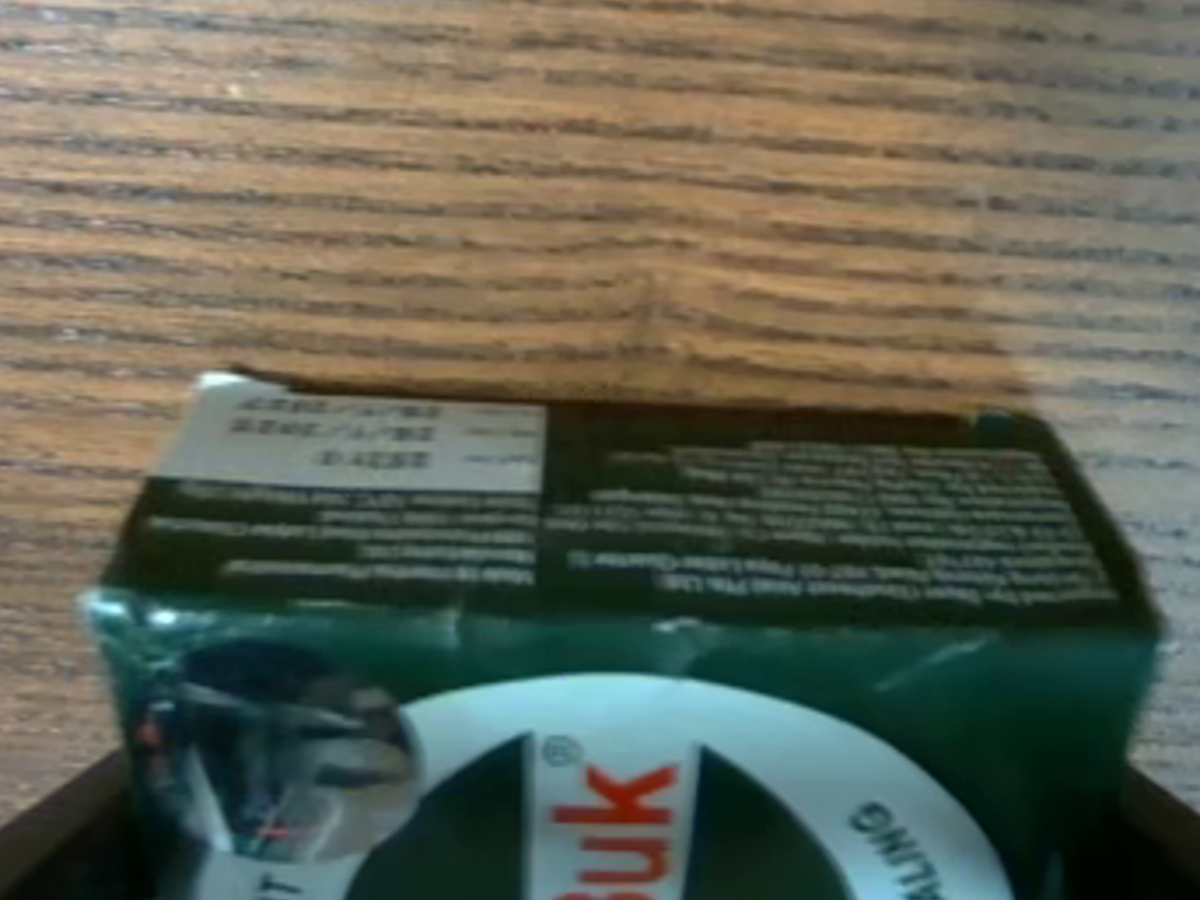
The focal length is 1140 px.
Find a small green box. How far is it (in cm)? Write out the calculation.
Pixel: (634, 691)
Edges: (113, 682), (1149, 682)
Size in pixels = 1149 - 113 = 1036 px
Physical size ≈ 6.1 cm
Distance = focal length × physical size / size in pixels = 1140 × 6.1 / 1036 = 6.7 cm
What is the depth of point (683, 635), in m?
0.065
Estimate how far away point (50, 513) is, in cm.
9.2
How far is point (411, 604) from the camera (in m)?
0.065
